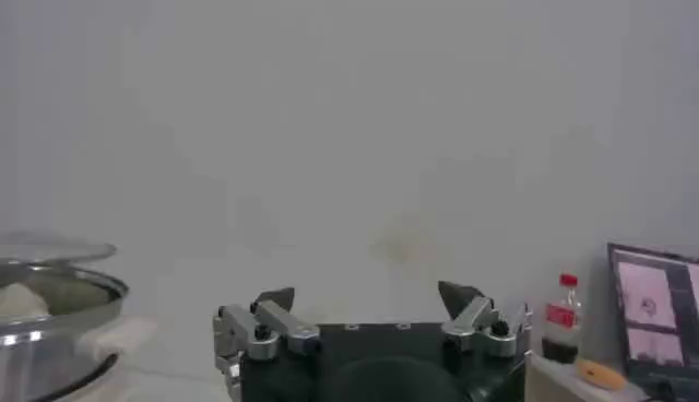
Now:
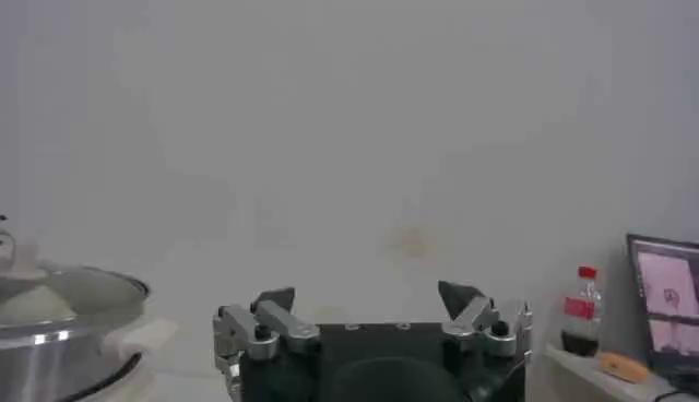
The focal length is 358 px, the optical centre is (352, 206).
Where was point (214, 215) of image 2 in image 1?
[200, 215]
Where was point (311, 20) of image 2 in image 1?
[303, 22]
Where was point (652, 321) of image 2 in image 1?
[630, 330]
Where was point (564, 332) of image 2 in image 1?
[544, 339]
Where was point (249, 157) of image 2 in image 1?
[237, 158]
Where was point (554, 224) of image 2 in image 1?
[538, 232]
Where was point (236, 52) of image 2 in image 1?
[226, 52]
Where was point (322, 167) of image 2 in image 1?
[310, 170]
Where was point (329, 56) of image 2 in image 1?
[319, 59]
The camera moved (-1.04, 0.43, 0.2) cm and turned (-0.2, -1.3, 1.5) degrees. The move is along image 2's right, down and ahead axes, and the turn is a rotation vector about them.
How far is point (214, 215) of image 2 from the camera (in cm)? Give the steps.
Match in image 1: (200, 215)
Lens distortion: small
Without the rotation = (200, 215) rotated by (0.2, 1.3, -1.5) degrees = (210, 218)
Shift in x = 210 - 214 = -4 px, too small to triangulate
Estimated depth ≈ 71.6 cm
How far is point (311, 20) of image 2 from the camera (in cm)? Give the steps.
Match in image 1: (303, 22)
Lens distortion: small
Without the rotation = (303, 22) rotated by (0.2, 1.3, -1.5) degrees = (306, 22)
Shift in x = 306 - 311 = -5 px, too small to triangulate
Estimated depth ≈ 71.9 cm
